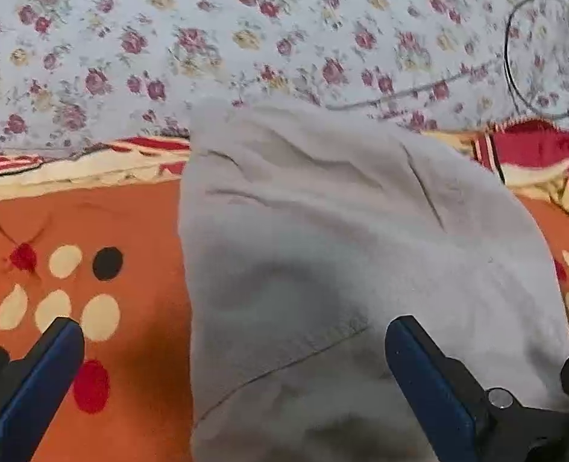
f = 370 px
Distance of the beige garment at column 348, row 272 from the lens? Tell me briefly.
About 17.7 centimetres from the camera.
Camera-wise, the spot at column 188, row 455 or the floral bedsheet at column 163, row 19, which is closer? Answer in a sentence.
It looks like the spot at column 188, row 455 is nearer.
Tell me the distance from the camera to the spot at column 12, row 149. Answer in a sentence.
Its depth is about 34.2 centimetres.
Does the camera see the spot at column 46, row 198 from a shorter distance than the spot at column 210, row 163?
Nope.
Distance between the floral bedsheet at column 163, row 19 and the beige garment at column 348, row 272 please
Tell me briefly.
Around 33.2 centimetres.
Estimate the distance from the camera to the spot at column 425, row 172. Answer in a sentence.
I'd estimate 20.9 centimetres.
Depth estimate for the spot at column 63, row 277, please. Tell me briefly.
Around 24.1 centimetres.
